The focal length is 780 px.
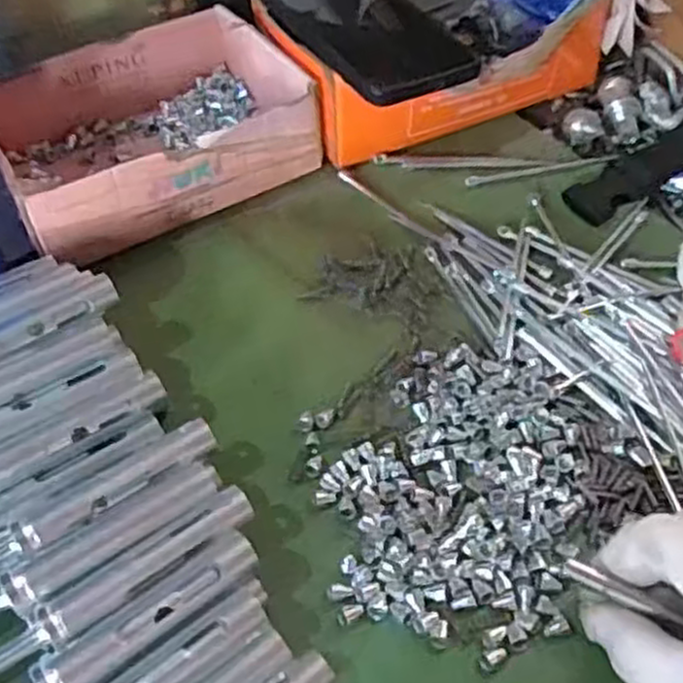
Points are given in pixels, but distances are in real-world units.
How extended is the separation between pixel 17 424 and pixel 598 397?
0.260m

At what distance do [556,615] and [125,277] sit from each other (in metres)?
0.276

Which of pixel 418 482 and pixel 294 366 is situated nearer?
pixel 418 482

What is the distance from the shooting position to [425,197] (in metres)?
0.455

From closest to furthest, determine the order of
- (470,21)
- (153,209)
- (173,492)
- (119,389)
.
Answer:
1. (173,492)
2. (119,389)
3. (153,209)
4. (470,21)

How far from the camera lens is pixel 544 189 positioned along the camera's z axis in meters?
0.449

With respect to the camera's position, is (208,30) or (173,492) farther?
(208,30)

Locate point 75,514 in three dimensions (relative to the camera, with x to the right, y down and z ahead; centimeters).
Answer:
(-10.6, 6.9, 30.5)

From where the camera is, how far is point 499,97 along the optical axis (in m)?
0.483

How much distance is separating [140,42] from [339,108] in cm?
15.0

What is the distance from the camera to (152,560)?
0.953ft

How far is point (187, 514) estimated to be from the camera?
0.304 metres

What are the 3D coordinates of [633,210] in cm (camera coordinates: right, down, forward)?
(16.0, -7.2, 43.1)

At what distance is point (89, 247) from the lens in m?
0.419

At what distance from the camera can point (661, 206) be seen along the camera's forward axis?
1.466 ft

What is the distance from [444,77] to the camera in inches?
17.20

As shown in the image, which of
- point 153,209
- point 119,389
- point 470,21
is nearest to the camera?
point 119,389

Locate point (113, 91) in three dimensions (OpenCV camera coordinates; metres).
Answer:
(-0.148, -0.161, 0.504)

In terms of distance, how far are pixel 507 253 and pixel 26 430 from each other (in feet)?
0.846

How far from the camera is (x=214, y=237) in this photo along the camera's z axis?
0.442 meters

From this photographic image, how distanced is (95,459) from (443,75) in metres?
0.276

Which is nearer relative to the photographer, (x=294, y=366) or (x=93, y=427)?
(x=93, y=427)

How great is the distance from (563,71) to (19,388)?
37.2cm
